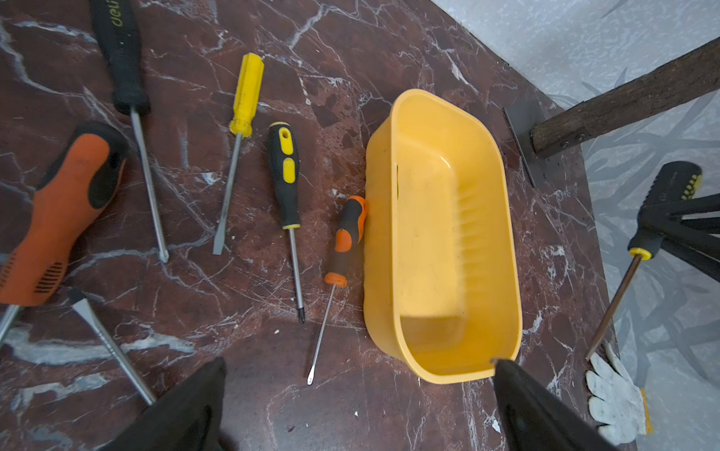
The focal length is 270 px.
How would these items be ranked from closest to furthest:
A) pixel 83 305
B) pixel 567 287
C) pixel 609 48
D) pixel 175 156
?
1. pixel 83 305
2. pixel 175 156
3. pixel 567 287
4. pixel 609 48

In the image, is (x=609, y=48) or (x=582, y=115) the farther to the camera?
(x=609, y=48)

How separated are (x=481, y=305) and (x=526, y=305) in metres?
0.144

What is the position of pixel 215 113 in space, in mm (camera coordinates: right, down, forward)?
(-119, -86, 223)

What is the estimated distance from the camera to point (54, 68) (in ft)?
0.571

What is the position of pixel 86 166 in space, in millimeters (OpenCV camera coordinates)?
(-153, -31, 151)

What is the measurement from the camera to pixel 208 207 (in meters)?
0.207

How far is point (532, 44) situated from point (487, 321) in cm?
53.3

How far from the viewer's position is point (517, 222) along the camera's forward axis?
43.8 cm

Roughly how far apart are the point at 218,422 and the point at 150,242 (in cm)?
14.1

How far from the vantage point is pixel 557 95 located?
2.134ft

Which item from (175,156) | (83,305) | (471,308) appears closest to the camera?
(83,305)

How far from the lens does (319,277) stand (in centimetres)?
24.5

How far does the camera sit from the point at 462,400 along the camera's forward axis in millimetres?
305

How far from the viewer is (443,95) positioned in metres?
0.399

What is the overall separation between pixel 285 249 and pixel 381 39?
0.285 m

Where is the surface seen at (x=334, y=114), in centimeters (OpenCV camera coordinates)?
(-2.7, -10.9, 28.8)

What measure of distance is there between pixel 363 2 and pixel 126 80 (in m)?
0.290

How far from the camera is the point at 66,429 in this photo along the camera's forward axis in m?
0.150

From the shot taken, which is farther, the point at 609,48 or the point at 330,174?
the point at 609,48

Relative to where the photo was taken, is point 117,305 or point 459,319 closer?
point 117,305

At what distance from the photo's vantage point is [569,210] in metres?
0.547

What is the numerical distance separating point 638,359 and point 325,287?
70.3 centimetres
